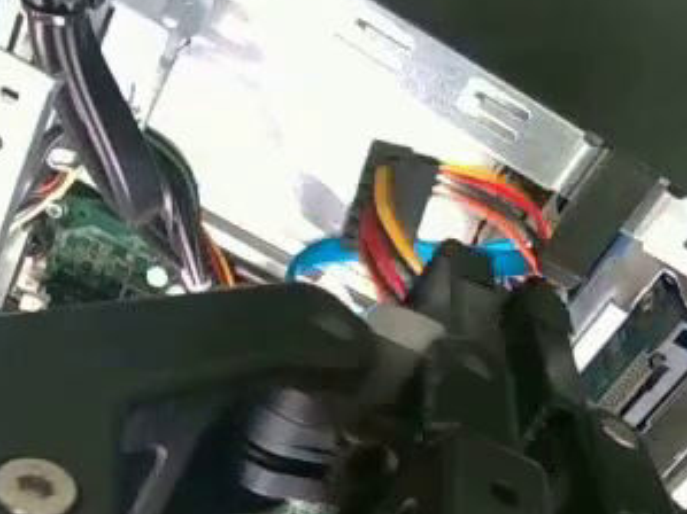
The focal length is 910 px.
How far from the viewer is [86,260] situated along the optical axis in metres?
0.357

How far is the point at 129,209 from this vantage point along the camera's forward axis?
0.235 meters

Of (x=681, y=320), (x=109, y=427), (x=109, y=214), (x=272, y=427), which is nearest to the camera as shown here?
(x=109, y=427)

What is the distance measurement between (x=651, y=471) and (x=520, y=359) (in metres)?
0.030

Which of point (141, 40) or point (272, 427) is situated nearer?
point (272, 427)

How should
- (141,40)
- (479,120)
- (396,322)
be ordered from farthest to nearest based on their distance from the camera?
1. (141,40)
2. (479,120)
3. (396,322)

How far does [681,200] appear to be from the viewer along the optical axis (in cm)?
15.2

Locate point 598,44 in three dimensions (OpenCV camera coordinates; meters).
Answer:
(0.039, -0.032, 0.139)

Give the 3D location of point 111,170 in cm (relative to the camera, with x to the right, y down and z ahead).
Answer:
(-5.3, -1.9, 22.1)

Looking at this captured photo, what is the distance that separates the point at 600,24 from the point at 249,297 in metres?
0.068

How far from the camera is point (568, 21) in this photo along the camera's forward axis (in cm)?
13.9

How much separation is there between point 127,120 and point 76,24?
25 mm

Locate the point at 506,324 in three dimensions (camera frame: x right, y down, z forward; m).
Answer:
(0.028, 0.011, 0.151)

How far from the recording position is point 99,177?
0.750ft

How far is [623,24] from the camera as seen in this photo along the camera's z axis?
0.451 ft

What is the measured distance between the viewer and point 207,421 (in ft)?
0.332

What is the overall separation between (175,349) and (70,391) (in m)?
0.015

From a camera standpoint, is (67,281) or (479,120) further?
(67,281)

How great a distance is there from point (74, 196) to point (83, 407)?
277 mm

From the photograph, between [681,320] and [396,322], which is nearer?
[396,322]

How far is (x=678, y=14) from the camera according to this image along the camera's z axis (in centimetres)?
13.5

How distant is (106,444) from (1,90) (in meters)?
0.108

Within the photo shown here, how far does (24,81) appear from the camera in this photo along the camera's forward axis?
16.9cm
